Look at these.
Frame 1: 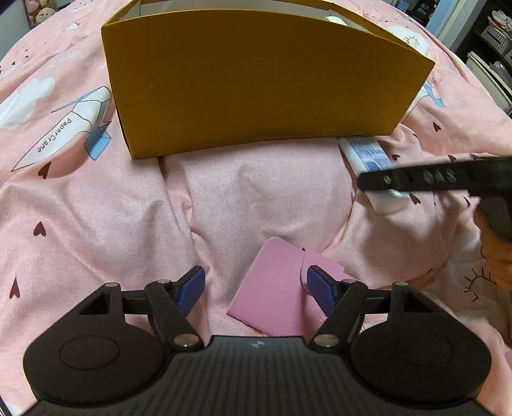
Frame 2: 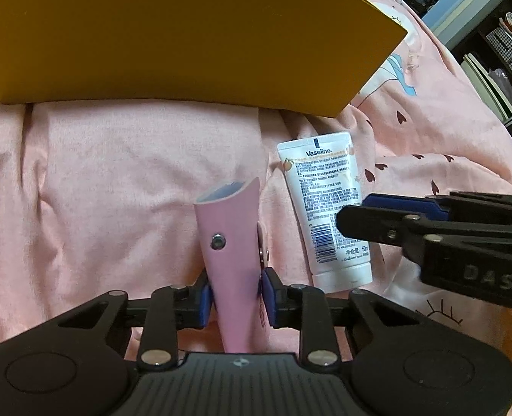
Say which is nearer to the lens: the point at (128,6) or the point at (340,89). The point at (128,6)
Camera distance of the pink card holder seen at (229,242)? 4.7 in
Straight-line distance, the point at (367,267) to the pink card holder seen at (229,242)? 4.6 in
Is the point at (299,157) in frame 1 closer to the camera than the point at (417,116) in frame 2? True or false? True
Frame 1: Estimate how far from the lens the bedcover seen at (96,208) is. 5.4 in
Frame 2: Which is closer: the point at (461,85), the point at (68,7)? The point at (68,7)
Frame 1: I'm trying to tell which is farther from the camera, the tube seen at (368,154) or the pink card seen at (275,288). The tube
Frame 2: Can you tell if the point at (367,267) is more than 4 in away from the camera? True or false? True
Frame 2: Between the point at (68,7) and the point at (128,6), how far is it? 1.4 in
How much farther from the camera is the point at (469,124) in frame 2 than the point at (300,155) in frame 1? 2.4 in
